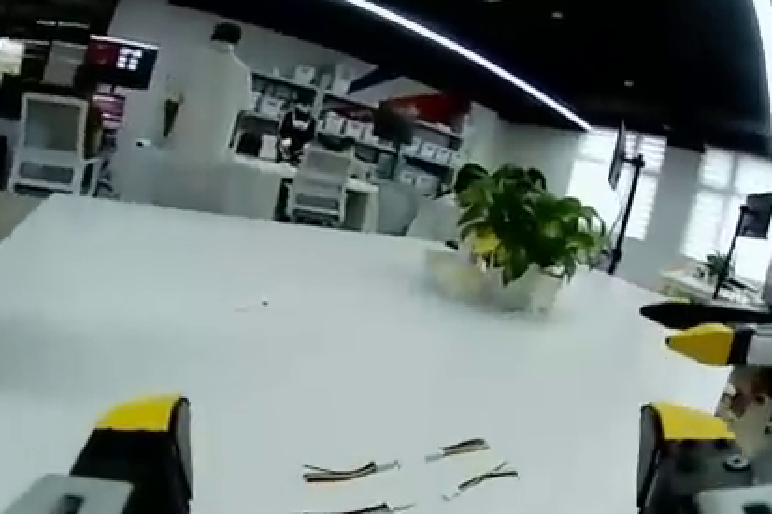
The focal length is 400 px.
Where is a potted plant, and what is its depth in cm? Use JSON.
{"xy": [526, 234], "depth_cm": 84.9}
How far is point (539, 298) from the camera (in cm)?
86.3
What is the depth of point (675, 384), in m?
0.632
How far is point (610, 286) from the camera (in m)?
1.564
